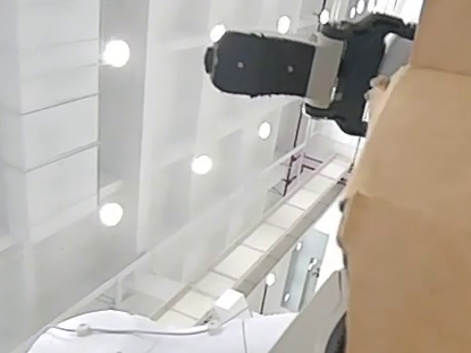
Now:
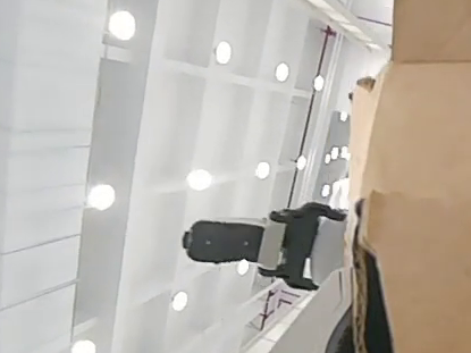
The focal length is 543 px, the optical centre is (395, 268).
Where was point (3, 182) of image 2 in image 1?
[15, 36]
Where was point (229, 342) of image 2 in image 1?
[253, 207]
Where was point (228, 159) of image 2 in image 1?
[247, 12]
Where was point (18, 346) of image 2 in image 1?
[48, 207]
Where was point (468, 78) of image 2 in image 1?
moved
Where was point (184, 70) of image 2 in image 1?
out of view
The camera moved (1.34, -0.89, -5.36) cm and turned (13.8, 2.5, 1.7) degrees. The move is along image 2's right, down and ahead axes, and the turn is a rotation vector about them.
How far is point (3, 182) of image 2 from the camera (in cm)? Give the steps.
In image 1: (15, 36)
Lens distortion: too large to triangulate
Depth ~ 368.6 cm
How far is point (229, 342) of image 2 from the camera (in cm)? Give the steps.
In image 1: (253, 207)
Lens distortion: small
With the camera's turn undone = (253, 207) rotated by (-13.8, -2.5, -1.7) degrees = (227, 343)
Parallax in x = 227 - 229 = -2 px, too small to triangulate
Depth ~ 646.0 cm
